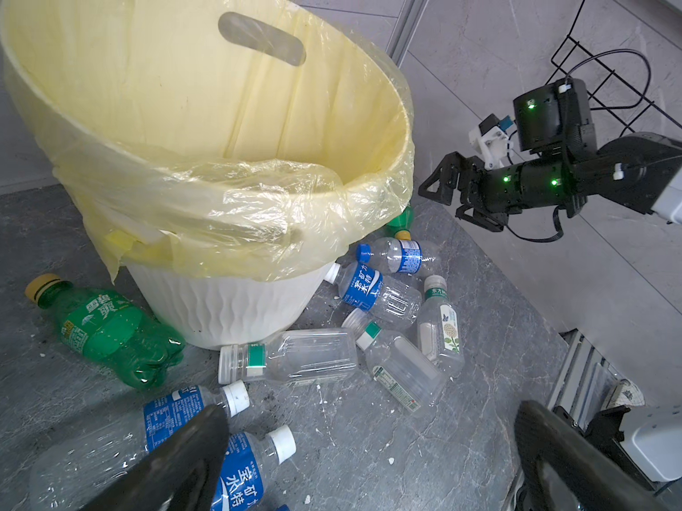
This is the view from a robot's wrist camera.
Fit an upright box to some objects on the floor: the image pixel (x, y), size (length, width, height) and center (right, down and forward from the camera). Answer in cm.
green plastic bottle: [102, 326], [16.4, 5.5, 6.2], [-25.3, 7.7, 35.1] cm

